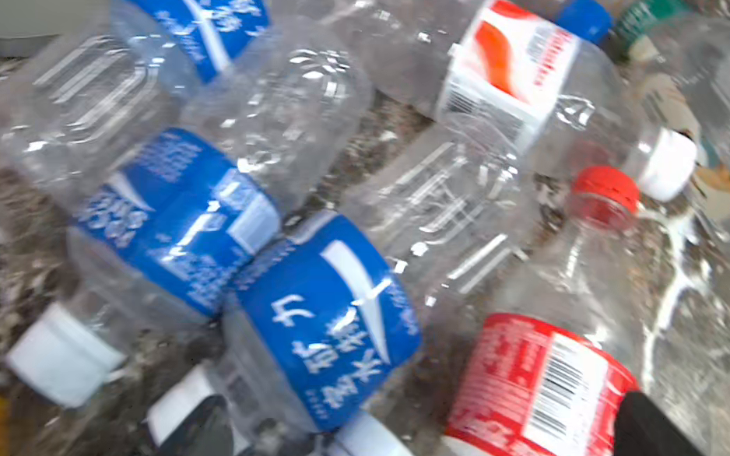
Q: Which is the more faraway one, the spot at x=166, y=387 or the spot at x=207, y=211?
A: The spot at x=166, y=387, by depth.
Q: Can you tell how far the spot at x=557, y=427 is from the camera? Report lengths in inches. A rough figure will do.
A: 7 inches or so.
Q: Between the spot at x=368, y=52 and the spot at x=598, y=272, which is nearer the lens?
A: the spot at x=598, y=272
